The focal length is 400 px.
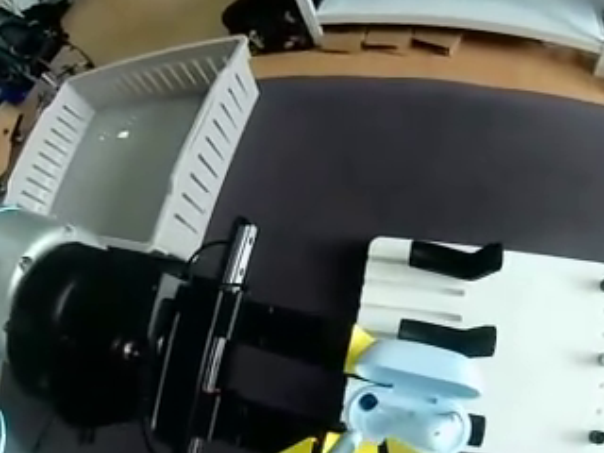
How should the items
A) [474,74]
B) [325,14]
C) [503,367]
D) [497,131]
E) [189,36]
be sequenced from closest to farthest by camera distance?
1. [503,367]
2. [497,131]
3. [474,74]
4. [325,14]
5. [189,36]

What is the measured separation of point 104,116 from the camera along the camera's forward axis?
54.5 cm

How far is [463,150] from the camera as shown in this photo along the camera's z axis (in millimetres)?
338

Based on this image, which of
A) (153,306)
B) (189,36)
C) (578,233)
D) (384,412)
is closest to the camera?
(384,412)

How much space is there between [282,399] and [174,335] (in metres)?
0.160

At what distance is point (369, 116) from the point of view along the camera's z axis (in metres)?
0.385

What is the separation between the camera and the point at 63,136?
514 millimetres

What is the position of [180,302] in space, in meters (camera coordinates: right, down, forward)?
(-0.056, 0.033, 0.175)

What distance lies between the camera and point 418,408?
0.131 meters

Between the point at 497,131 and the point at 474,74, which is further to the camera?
the point at 474,74

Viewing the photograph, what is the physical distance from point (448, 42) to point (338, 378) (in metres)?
1.407

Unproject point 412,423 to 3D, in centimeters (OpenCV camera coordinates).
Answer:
(3.9, 7.1, 12.8)

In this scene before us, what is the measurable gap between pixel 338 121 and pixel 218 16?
192.6cm

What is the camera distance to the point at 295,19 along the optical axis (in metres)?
1.460

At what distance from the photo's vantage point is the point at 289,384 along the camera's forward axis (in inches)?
11.83

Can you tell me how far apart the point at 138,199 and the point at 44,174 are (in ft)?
0.649

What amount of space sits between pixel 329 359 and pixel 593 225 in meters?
0.267

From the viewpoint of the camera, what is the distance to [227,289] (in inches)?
6.80

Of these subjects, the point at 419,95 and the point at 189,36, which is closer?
the point at 419,95

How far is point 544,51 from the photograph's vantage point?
1.233 m

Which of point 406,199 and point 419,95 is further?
point 419,95

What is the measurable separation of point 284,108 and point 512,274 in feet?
0.939

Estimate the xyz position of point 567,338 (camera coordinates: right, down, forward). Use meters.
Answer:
(0.196, 0.078, 0.241)
